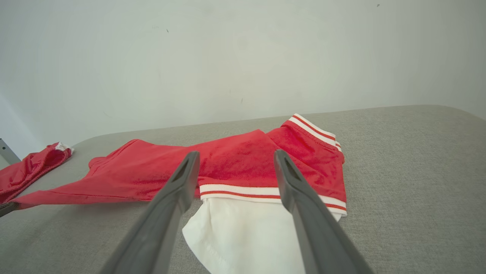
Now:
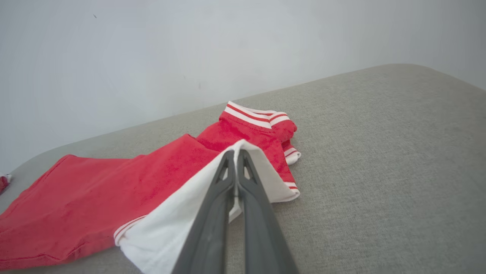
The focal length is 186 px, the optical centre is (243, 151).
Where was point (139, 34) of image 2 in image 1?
[201, 50]
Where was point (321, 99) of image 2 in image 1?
[357, 127]
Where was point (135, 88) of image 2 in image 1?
[187, 95]
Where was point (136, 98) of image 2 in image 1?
[186, 103]
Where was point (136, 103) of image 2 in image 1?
[185, 107]
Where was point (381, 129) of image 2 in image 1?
[413, 160]
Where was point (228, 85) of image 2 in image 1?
[268, 103]
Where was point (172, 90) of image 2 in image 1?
[218, 101]
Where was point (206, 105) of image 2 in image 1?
[245, 118]
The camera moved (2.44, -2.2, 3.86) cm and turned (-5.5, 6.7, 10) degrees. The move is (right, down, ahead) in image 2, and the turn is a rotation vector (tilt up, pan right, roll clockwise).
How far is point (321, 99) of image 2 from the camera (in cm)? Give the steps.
Same point in image 1: (357, 127)
Lens distortion: small
Corrected for the turn = (357, 127) rotated by (5.5, -6.7, -10) degrees = (324, 94)
Shift in y = 94 - 99 = -5 px, too small to triangulate
Depth ≈ 31.1 cm
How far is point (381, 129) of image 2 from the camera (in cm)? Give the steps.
Same point in image 1: (413, 160)
Lens distortion: small
Corrected for the turn = (413, 160) rotated by (5.5, -6.7, -10) degrees = (375, 117)
Shift in y = 117 - 129 = -12 px
Pixels from centre = 117 - 151 = -34 px
Depth = (focal length × move down - pixels from centre × move ahead) / shift = (186 × (-2.2) - (-34) × 3.86) / (-12) = (-409.2 - (-131.24)) / (-12) = -277.96 / (-12) = 23.2 cm
